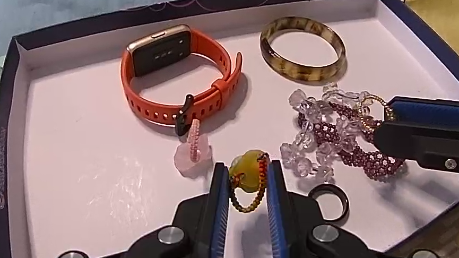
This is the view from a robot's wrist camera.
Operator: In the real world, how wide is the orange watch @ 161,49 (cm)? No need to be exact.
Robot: 7
